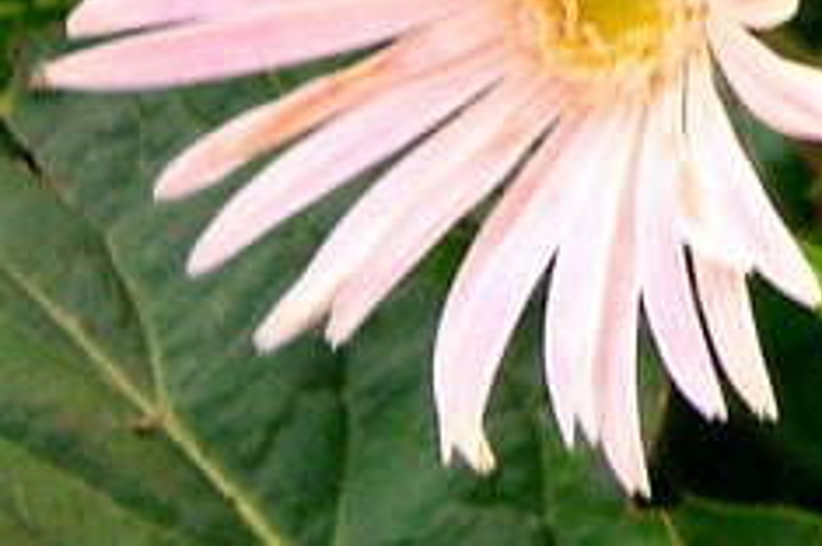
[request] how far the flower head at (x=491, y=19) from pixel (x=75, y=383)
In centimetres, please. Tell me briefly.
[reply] roughly 6.4cm
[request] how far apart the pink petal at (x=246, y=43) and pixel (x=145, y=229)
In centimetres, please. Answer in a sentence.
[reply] The distance is about 6.3cm.
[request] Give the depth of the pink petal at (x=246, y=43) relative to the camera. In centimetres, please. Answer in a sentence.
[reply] The depth is 43.2cm.
